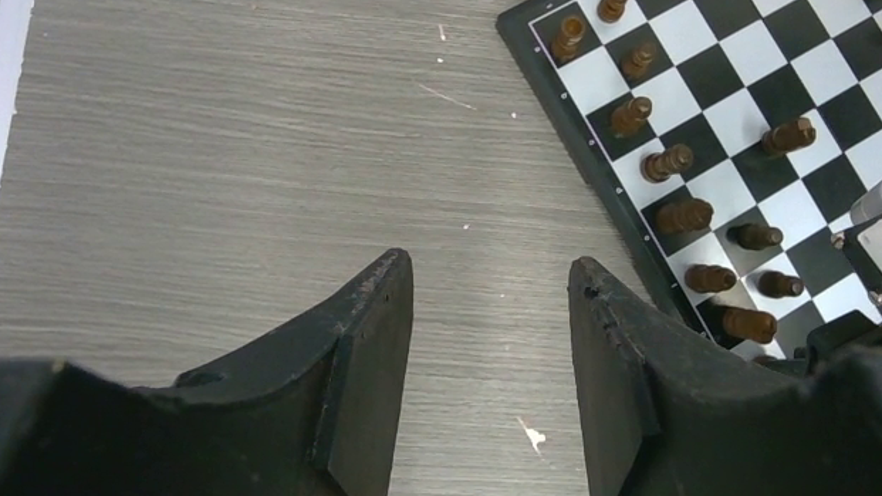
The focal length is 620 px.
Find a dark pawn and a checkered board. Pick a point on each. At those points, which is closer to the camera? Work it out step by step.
Dark pawn: at (793, 135), depth ~ 33.3 cm
Checkered board: at (760, 7), depth ~ 37.2 cm
Compare the depths: 33.3 < 37.2
Closer to the camera: dark pawn
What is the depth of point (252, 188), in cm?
35.8
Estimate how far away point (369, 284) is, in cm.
11.6
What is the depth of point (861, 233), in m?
0.184
